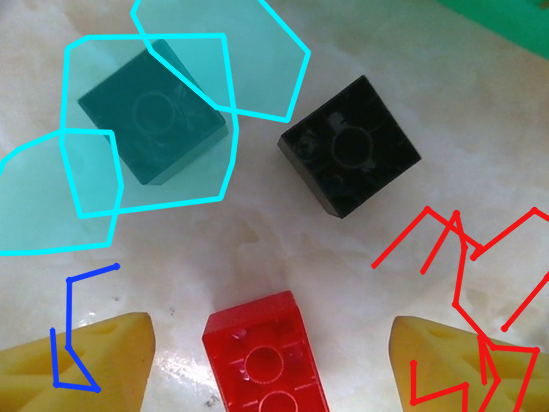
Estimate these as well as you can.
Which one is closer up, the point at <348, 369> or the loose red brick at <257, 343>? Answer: The loose red brick at <257, 343>.
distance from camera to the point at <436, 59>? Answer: Looks like 12.7 centimeters.
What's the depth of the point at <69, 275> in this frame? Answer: The point at <69, 275> sits about 12.4 centimeters away.
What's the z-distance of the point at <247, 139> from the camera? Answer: Somewhere near 12.5 centimeters.
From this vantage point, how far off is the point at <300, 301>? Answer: About 12.9 centimeters.
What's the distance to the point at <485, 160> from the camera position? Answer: Roughly 13.0 centimeters.
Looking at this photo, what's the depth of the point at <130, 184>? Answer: 12.3 centimeters.
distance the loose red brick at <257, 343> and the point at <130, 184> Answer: They're about 7.2 centimeters apart.
